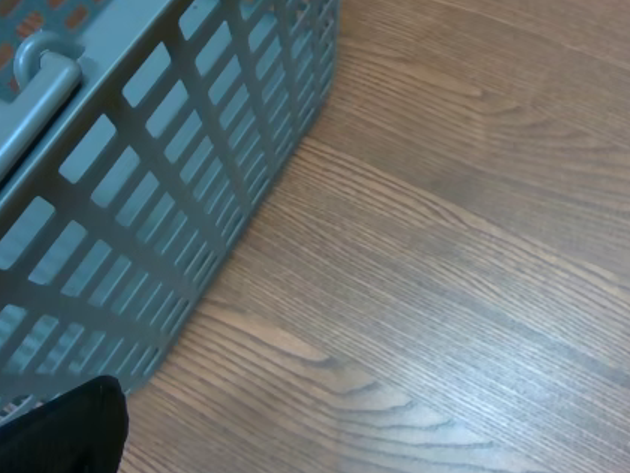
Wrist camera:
The approach-axis offset between the TCP and the basket at (181, 105) is 6 in.
The basket at (181, 105) lies to the gripper's left.
Aligning the fingers with the basket at (181, 105), as seen in the wrist camera, takes a vertical move of 1 in up.
